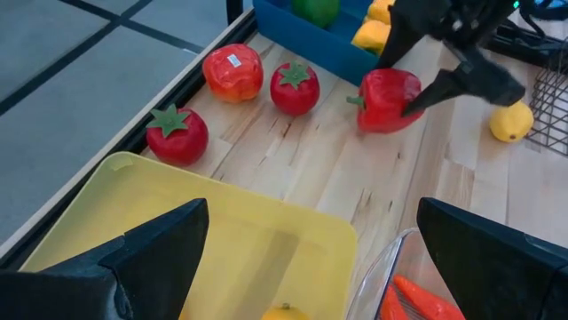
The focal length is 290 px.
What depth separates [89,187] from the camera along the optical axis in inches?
10.68

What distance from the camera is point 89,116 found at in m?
1.388

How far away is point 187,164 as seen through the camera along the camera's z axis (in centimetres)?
33.6

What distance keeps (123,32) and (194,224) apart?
81.05 inches

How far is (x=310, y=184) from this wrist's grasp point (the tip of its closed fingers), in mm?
250

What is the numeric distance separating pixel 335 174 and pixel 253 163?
10.6 centimetres

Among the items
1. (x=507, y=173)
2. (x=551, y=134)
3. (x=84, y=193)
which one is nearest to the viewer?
(x=84, y=193)

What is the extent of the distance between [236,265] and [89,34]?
1.989 m

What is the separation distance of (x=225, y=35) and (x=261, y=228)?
1.071 feet

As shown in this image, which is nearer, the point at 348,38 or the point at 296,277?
the point at 296,277

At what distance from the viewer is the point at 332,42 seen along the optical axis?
0.412 meters

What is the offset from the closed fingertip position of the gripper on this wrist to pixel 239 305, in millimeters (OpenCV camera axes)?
(-57, 121, 173)

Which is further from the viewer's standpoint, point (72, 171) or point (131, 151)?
point (72, 171)

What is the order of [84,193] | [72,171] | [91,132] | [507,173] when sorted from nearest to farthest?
1. [84,193]
2. [507,173]
3. [72,171]
4. [91,132]

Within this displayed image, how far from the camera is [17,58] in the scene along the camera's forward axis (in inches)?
61.13

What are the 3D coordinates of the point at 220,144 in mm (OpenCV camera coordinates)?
(-87, -24, 378)

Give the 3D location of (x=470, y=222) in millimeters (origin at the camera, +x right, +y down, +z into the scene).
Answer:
(53, 17, 82)

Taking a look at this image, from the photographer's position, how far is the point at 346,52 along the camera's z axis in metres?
0.413

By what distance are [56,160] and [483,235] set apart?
160.1 cm

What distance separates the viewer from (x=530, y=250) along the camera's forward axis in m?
0.065

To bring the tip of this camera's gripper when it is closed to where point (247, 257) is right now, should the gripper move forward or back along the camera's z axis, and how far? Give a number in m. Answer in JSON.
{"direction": "forward", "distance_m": 0.197}

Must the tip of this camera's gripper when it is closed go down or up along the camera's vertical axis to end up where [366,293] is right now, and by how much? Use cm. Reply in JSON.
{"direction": "down", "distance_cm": 7.9}

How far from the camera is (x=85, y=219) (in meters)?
0.282

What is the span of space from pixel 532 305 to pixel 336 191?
29.4cm

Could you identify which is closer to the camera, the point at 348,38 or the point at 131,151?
the point at 131,151

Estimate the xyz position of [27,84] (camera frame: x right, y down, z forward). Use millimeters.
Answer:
(-1337, -401, 1465)

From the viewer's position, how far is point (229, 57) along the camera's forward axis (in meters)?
0.372
